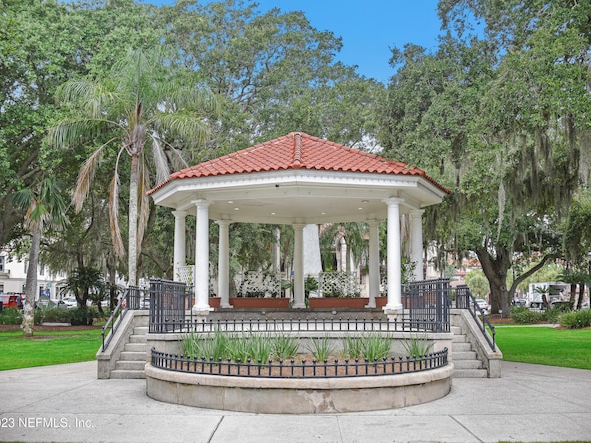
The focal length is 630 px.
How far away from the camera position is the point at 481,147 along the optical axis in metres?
13.8

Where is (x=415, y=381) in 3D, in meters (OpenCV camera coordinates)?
(1.74, 2.32, 9.18)

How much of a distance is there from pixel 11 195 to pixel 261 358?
1893cm

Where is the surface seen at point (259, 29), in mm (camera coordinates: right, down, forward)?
(-1925, -10268, 33942)

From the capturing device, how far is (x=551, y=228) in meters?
36.0

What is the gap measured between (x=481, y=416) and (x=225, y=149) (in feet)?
66.1

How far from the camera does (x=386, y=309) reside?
1408 centimetres

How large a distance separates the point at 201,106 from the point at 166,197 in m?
7.22

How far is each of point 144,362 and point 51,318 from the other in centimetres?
2402

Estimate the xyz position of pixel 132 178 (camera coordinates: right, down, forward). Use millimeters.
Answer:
(-5173, -1365, 20153)

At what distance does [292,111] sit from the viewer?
28.9 metres

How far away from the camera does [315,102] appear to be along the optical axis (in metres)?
31.3

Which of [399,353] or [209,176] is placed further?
[209,176]

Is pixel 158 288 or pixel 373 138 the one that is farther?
pixel 373 138

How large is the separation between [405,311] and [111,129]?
50.8 feet

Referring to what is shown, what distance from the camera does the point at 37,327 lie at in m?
30.2

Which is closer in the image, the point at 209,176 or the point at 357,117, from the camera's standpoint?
the point at 209,176

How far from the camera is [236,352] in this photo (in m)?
9.34

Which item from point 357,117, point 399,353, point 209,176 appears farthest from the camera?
point 357,117

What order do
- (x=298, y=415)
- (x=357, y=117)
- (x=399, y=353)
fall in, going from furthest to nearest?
(x=357, y=117) > (x=399, y=353) > (x=298, y=415)

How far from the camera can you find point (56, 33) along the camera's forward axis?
81.4ft

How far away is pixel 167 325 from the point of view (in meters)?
11.3

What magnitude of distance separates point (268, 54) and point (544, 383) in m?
26.5
